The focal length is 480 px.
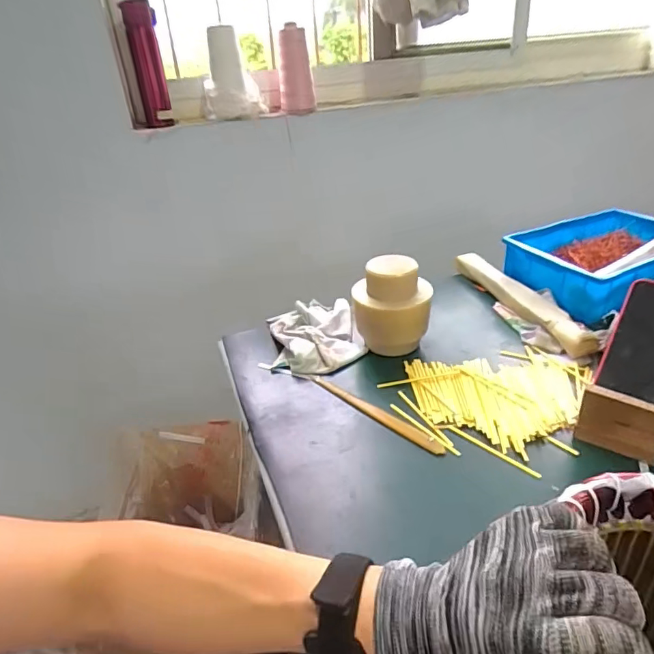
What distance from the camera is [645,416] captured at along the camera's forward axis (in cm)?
47.0

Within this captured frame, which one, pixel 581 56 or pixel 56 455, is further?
pixel 581 56

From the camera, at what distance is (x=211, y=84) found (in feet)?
3.116

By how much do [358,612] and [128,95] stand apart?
1045 millimetres

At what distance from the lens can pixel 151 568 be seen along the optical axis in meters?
0.297

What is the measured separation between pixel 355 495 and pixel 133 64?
882 millimetres

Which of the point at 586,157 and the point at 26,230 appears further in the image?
the point at 26,230

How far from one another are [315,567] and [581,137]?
5.220 feet

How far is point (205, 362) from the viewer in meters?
1.661

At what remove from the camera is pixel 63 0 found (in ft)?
3.429

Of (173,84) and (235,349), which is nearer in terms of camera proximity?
(235,349)

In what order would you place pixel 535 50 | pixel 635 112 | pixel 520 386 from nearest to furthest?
pixel 520 386, pixel 535 50, pixel 635 112

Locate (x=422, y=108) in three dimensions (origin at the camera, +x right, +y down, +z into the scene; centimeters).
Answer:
(24.7, -56.3, 123.7)

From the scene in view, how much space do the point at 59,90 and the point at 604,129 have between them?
161.0 centimetres

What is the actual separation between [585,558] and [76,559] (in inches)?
10.93

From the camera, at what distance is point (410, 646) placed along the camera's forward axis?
0.252m

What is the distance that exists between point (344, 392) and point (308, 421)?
0.216 ft

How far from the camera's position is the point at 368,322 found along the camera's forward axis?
0.649 metres

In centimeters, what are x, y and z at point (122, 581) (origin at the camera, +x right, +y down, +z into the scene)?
(-12.3, 15.3, 29.0)

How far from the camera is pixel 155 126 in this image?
3.091 feet

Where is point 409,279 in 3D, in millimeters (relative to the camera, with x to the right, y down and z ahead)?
(109, -62, 630)

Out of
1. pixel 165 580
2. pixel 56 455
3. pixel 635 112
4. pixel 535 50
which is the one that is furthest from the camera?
pixel 635 112

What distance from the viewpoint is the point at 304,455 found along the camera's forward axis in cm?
53.3
